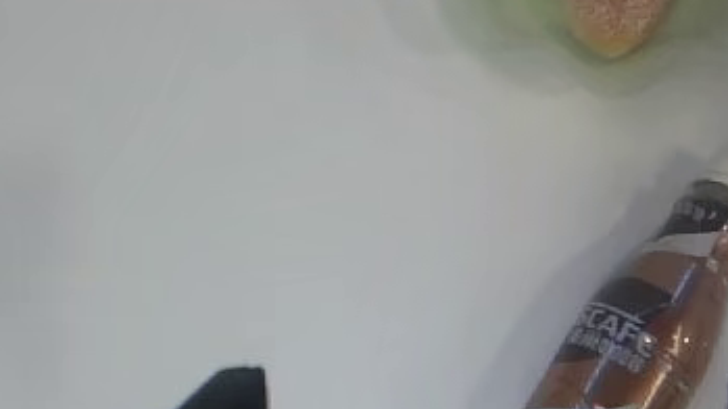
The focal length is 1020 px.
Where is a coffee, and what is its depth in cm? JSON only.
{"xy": [643, 339], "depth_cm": 42.8}
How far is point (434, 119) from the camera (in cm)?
51.7
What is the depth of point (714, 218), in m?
0.46
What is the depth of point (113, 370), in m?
0.48
